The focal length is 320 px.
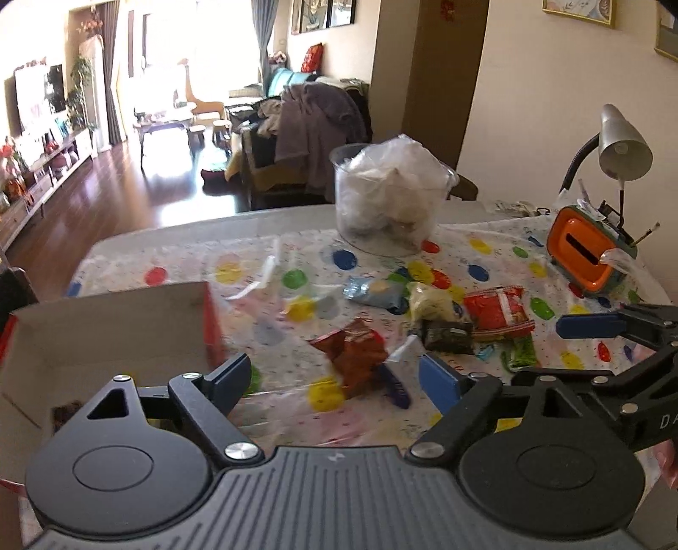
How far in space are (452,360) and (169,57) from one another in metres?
4.826

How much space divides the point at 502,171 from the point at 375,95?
48.80 inches

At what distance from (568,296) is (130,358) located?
0.755 meters

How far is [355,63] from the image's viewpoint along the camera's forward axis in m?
1.948

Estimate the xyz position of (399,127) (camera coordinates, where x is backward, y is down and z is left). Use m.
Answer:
(-2.083, -1.130, -0.464)

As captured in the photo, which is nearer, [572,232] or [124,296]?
[124,296]

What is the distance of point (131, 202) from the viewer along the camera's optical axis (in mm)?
2226

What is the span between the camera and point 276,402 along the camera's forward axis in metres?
0.328

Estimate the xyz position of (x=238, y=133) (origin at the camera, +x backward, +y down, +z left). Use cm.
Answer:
(-204.6, -108.6, 70.2)

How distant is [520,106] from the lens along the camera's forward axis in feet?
2.860

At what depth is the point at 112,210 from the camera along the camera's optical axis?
83.19 inches

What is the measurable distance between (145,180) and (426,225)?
9.822ft

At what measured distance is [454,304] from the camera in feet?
1.561

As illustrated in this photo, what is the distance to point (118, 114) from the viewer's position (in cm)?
316.8

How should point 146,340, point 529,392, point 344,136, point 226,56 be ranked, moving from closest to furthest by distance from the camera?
point 529,392, point 146,340, point 344,136, point 226,56

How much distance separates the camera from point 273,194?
79.99 inches

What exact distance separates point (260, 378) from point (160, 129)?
3335 millimetres

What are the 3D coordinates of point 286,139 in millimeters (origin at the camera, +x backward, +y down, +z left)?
(-1720, -841, 291)

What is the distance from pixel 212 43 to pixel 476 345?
15.467ft

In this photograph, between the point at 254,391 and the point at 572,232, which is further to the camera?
the point at 572,232

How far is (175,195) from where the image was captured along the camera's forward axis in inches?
92.02

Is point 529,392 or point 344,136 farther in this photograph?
point 344,136

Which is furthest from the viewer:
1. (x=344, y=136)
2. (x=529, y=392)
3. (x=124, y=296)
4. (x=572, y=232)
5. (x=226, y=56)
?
(x=226, y=56)
